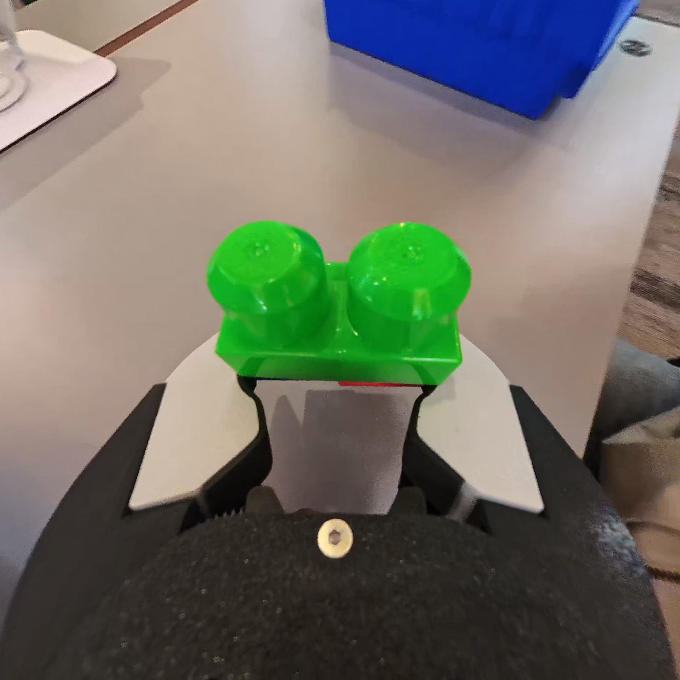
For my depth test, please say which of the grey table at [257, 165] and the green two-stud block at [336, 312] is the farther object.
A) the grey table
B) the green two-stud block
A) the grey table
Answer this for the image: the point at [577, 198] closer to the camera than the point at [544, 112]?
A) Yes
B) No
A) Yes
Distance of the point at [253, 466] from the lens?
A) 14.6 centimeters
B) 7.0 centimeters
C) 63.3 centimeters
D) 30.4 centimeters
B) 7.0 centimeters
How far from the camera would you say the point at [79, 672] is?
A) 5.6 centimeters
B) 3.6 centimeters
B) 3.6 centimeters
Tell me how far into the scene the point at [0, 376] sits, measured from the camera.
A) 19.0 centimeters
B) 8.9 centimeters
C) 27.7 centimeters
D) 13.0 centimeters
A) 19.0 centimeters
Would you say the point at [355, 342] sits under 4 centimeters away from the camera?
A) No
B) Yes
A) No
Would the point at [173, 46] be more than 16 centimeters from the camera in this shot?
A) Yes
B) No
A) Yes
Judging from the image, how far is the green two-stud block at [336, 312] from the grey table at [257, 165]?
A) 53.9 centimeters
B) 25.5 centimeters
B) 25.5 centimeters
